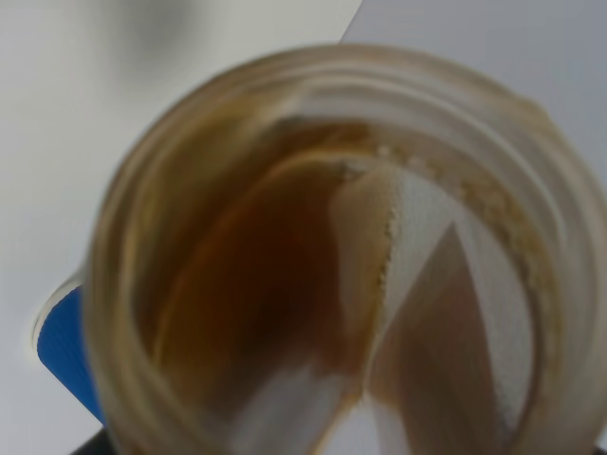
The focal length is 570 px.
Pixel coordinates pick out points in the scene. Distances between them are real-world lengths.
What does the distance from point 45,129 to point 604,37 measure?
1.489ft

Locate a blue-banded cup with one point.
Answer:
[64, 352]

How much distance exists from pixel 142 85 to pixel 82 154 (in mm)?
44

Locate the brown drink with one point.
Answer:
[257,275]

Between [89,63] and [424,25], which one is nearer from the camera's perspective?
[89,63]

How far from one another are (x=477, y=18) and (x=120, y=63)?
35.6 cm

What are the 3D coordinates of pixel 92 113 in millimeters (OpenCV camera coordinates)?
(-93, -52, 256)

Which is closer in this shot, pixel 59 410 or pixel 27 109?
pixel 27 109

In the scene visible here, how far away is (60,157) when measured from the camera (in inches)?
9.93

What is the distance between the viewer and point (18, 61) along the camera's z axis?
21.1 centimetres

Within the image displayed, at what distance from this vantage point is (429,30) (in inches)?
20.10

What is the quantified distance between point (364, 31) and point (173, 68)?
261mm

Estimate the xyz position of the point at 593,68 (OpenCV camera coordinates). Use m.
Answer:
(0.246, -0.137, 0.487)

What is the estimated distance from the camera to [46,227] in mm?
266

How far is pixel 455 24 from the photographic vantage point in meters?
0.506

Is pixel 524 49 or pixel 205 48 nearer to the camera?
pixel 205 48

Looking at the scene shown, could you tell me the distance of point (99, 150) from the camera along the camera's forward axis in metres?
0.273

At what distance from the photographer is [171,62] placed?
286 mm

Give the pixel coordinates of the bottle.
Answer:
(455, 84)

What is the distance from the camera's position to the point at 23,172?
0.787 ft
